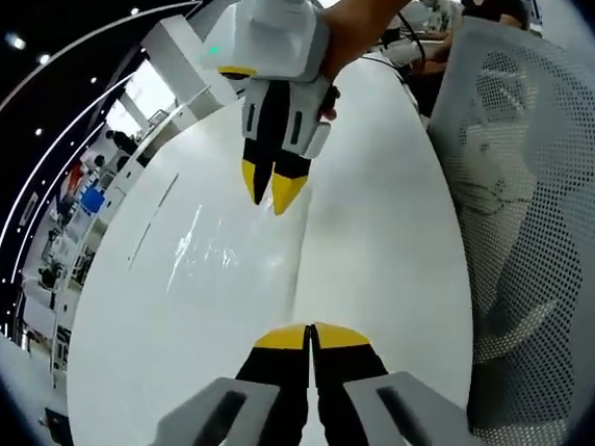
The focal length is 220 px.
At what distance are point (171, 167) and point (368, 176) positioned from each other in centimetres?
65.5

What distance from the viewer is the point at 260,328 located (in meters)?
0.19

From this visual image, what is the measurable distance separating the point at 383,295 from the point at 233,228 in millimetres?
208

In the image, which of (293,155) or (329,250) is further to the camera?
(329,250)

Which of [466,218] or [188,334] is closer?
[466,218]

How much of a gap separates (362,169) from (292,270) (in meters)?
0.14

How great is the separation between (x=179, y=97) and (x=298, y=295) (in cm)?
555.6

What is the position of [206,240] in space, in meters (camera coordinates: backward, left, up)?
(-0.300, 0.132, -0.026)

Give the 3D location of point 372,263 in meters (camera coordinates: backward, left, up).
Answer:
(-0.178, -0.064, -0.035)

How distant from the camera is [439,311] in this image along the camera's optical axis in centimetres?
13.0

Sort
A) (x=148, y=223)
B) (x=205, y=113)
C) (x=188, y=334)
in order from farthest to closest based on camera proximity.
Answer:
(x=205, y=113), (x=148, y=223), (x=188, y=334)

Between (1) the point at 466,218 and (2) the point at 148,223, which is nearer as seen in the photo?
(1) the point at 466,218

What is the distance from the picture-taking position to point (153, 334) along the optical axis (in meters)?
0.24

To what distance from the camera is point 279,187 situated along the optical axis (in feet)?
0.67

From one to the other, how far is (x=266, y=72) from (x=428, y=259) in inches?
7.26

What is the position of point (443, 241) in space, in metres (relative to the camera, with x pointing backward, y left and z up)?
(-0.157, -0.124, -0.016)

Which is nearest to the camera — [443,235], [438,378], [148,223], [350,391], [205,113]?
[350,391]

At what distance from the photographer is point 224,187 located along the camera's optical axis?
0.36 metres

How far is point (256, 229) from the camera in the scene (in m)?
0.27

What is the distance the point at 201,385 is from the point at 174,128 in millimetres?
3344

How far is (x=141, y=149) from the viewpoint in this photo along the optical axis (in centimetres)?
243.3

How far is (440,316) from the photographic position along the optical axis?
12.7 cm

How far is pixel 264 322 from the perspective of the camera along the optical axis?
0.19m
